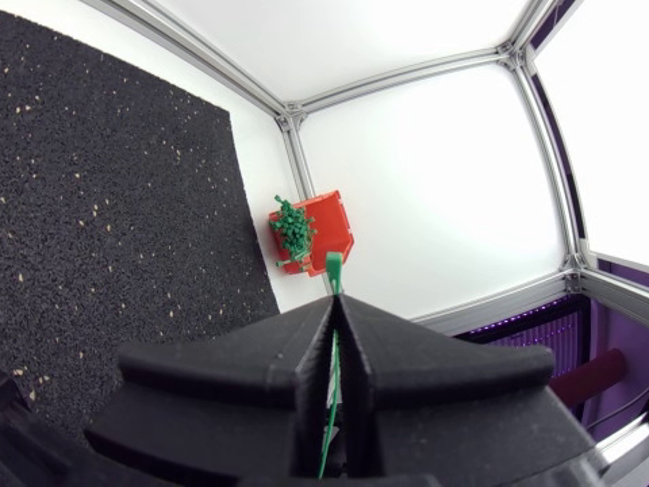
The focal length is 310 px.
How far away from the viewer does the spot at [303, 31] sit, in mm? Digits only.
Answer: 514
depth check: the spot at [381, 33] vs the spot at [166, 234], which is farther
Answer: spot at [381, 33]
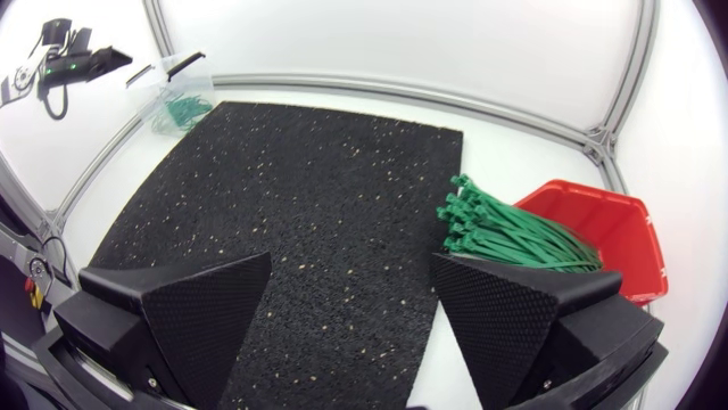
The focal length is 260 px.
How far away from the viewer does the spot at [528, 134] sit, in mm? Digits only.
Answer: 463
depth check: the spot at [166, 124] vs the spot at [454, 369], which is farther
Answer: spot at [166, 124]
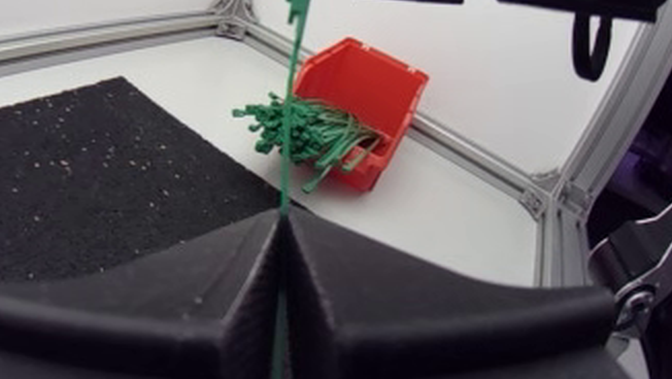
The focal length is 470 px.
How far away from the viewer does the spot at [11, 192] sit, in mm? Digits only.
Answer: 335
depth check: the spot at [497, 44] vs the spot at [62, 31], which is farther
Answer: spot at [497, 44]
